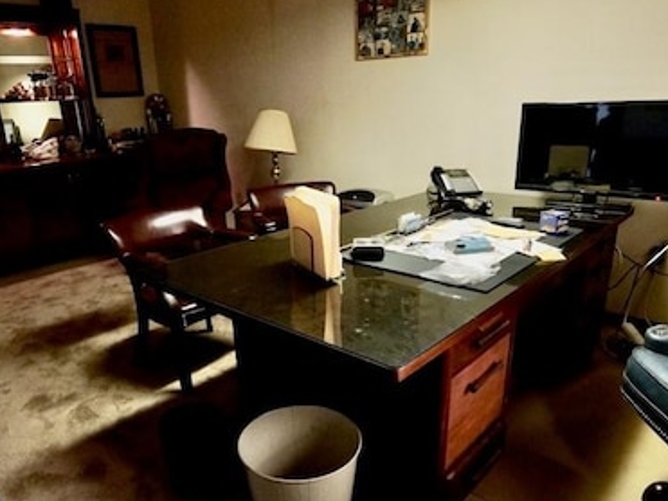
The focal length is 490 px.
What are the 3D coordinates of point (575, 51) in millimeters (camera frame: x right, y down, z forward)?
(1256, -1030, 2736)

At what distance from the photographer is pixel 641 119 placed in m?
2.15

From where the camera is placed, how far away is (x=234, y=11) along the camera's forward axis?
4.27 metres

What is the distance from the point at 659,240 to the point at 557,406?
115 cm

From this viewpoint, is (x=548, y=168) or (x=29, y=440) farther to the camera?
(x=548, y=168)

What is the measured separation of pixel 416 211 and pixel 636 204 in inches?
50.5

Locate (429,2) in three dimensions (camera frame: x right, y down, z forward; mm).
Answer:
(571, -1492, 3159)

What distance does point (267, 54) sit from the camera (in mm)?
4145

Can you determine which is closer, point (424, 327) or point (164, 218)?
point (424, 327)

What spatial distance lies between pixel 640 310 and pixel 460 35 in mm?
1896

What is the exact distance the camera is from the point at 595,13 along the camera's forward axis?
265 cm

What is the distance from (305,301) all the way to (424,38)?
245 cm

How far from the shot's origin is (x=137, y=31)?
499 cm

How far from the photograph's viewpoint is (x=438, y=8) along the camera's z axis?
3.14m

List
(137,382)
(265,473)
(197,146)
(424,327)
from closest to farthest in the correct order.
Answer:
(424,327) < (265,473) < (137,382) < (197,146)

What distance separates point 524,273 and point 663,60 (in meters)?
1.72

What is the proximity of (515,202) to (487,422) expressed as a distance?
1270 millimetres

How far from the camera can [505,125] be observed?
3.03 meters

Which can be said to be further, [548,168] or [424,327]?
[548,168]

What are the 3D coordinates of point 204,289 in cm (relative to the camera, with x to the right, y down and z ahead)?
(-39, 12, 146)

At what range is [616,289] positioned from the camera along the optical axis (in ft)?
9.49

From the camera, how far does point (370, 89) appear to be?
11.7 feet

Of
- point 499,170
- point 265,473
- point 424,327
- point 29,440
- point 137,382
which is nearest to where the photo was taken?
point 424,327
